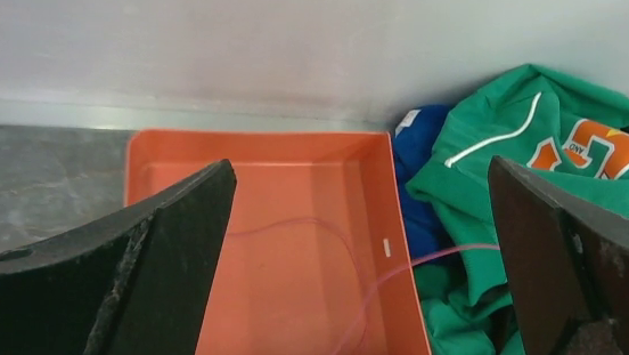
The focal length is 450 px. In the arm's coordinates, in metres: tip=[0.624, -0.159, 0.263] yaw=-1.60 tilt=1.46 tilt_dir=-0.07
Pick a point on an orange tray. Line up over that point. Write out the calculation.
Orange tray: pixel (286, 296)
Going straight down, the gripper lands at: (254, 301)
Offset right in the image: about 0.025 m
Offset up in the image: about 0.006 m
Image right, in the arm's axes = (cos(yaw), sin(yaw)) = (cos(-1.60), sin(-1.60)) = (-0.029, -1.000)
Image up, in the arm's axes = (-sin(yaw), cos(yaw)) = (1.000, -0.029)
Move = offset right * image right + offset up * image up = 0.025 * (-0.029, -1.000) + 0.006 * (1.000, -0.029) = (0.005, -0.025) m
Goal = tip + move = (0.624, -0.159) + (0.005, -0.025) = (0.629, -0.184) m
Distance to move = sqrt(0.005^2 + (-0.025)^2) = 0.025 m
Lined up already (within 0.02 m)? 0.025 >= 0.02, so no
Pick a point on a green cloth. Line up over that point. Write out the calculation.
Green cloth: pixel (530, 118)
Going straight down, the gripper lands at: (254, 301)
Offset right in the image: about 0.212 m
Offset up in the image: about 0.149 m
Image right, in the arm's axes = (cos(yaw), sin(yaw)) = (cos(-1.60), sin(-1.60)) = (-0.029, -1.000)
Image up, in the arm's axes = (-sin(yaw), cos(yaw)) = (1.000, -0.029)
Move = offset right * image right + offset up * image up = 0.212 * (-0.029, -1.000) + 0.149 * (1.000, -0.029) = (0.143, -0.216) m
Goal = tip + move = (0.624, -0.159) + (0.143, -0.216) = (0.767, -0.375) m
Distance to move = sqrt(0.143^2 + (-0.216)^2) = 0.259 m
Lined up already (within 0.02 m)? 0.259 >= 0.02, so no
